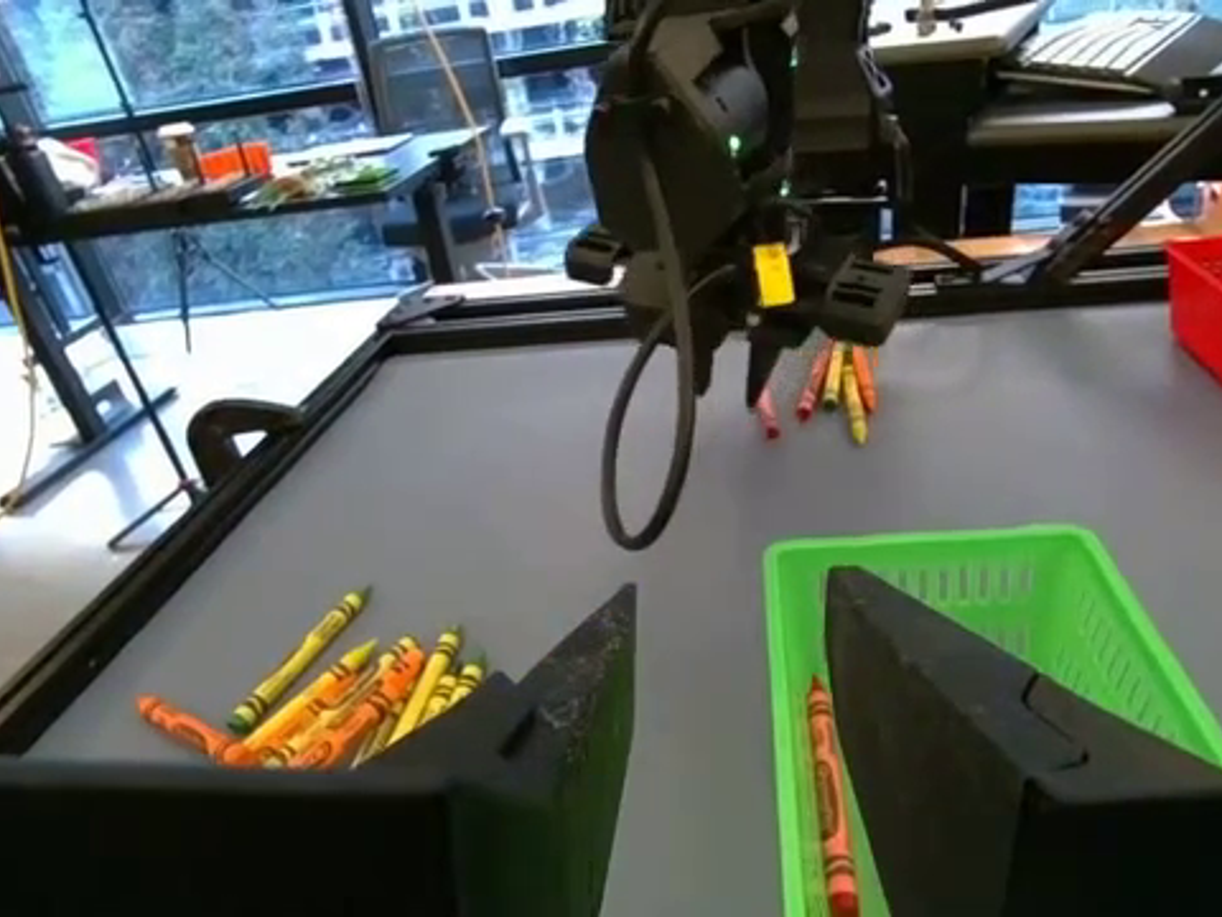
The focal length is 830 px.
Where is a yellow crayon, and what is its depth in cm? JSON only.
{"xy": [253, 709], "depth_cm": 33.6}
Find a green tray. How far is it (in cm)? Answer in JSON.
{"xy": [1027, 584], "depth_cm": 28.9}
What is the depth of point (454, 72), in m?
3.108
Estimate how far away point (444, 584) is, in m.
0.402
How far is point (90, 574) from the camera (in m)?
2.025
